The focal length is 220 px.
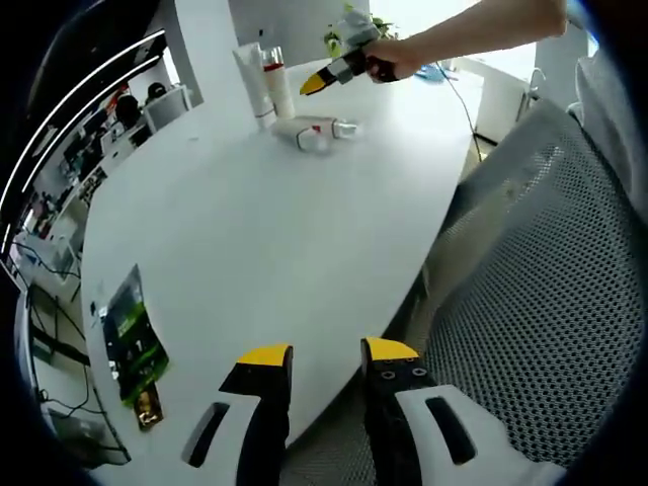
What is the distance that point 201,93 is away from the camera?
180.3 centimetres

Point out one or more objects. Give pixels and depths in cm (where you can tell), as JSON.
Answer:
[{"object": "grey mesh chair", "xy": [537, 304]}, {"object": "green card", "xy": [135, 339]}, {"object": "pump bottle", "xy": [275, 85], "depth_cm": 31.7}, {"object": "table", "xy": [252, 233], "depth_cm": 21.4}, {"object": "tube", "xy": [247, 71], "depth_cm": 26.2}]

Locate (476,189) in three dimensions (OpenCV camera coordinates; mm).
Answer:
(178, -64, 208)

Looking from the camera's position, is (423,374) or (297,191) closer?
(423,374)

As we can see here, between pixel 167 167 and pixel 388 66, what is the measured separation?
19.40 inches

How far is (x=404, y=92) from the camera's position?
0.473m

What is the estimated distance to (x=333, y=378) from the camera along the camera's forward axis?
130 millimetres

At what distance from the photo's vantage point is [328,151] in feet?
0.951

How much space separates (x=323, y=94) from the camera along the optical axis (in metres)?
0.486

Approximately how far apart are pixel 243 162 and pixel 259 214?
0.440 feet

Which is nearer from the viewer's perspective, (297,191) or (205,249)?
(205,249)

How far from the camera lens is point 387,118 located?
350 millimetres

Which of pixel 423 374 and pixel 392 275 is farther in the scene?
pixel 392 275

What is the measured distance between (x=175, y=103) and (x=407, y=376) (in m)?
2.185

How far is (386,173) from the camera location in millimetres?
248

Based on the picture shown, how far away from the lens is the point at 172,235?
23.0 centimetres

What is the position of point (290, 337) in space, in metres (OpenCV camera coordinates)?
(-0.029, 0.072, 0.150)

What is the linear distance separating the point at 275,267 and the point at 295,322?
2.12 inches
